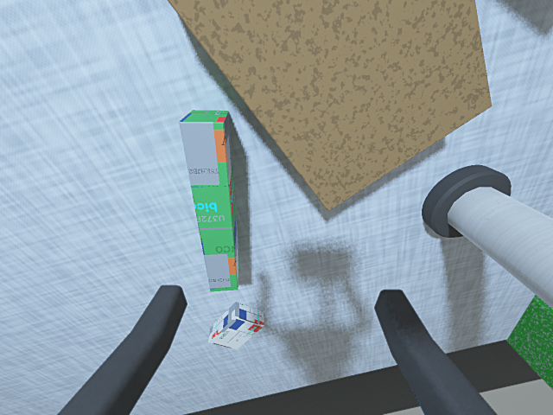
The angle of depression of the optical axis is 57 degrees.
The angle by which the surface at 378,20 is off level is 0 degrees.
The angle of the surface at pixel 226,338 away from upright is 90 degrees.
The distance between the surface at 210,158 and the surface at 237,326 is 0.259 metres.
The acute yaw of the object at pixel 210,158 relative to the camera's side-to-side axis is 88 degrees.
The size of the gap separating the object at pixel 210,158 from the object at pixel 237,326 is 0.084 metres.
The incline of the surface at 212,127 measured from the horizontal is 3 degrees.
